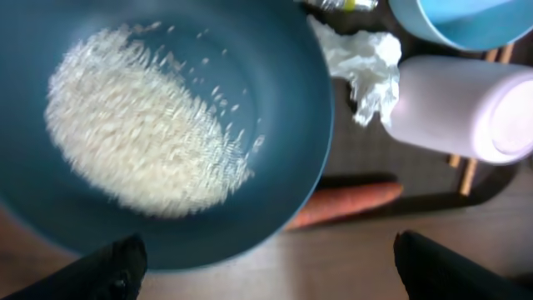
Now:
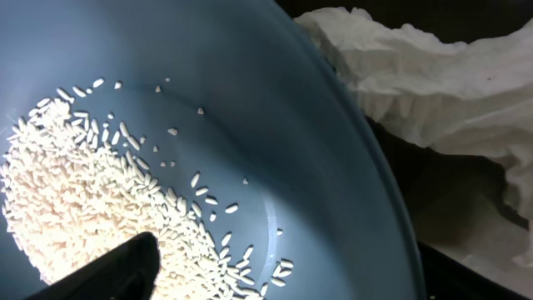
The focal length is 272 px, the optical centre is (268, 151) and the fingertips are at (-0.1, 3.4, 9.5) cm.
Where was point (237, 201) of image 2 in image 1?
[239, 102]
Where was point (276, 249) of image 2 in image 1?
[257, 131]
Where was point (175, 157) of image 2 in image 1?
[204, 75]
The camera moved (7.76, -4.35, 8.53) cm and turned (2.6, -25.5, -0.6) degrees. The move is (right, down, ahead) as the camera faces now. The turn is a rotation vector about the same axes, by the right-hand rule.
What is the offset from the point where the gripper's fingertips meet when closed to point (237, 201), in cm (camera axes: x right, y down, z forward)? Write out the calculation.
In image 1: (239, 102)
Lens distortion: small
With the camera's turn undone = (239, 102) rotated by (-2.6, 25.5, 0.6) degrees = (364, 113)
Disparity in x = 364 - 237 = 127 px
Pixels from centre = 364 - 268 = 96 px
Depth = (focal length * move right - pixels from centre * move ahead) / disparity = (272 * 7.76 - 96 * 8.53) / 127 = (2110.72 - 818.88) / 127 = 1291.84 / 127 = 10.2 cm
Right of the camera = (x - centre x) * depth / focal length = (237 - 268) * 10.2 / 272 = -1.2 cm
Down from the camera = (y - centre y) * depth / focal length = (201 - 151) * 10.2 / 272 = 1.9 cm
Offset = (right, down, depth) - fingertips = (-1.2, 1.9, 10.2) - (-0.1, 3.4, 9.5) = (-1.1, -1.5, 0.7) cm
Between the fingers? maybe
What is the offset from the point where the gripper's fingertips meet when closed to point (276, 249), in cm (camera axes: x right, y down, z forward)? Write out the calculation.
In image 1: (257, 131)
Lens distortion: small
With the camera's turn undone = (257, 131) rotated by (-2.6, 25.5, 0.6) degrees = (385, 143)
Disparity in x = 385 - 276 = 109 px
Pixels from centre = 385 - 268 = 117 px
Depth = (focal length * move right - pixels from centre * move ahead) / disparity = (272 * 7.76 - 117 * 8.53) / 109 = (2110.72 - 998.01) / 109 = 1112.71 / 109 = 10.2 cm
Right of the camera = (x - centre x) * depth / focal length = (276 - 268) * 10.2 / 272 = 0.3 cm
Down from the camera = (y - centre y) * depth / focal length = (249 - 151) * 10.2 / 272 = 3.7 cm
Offset = (right, down, depth) - fingertips = (0.3, 3.7, 10.2) - (-0.1, 3.4, 9.5) = (0.4, 0.3, 0.7) cm
Between the fingers? yes
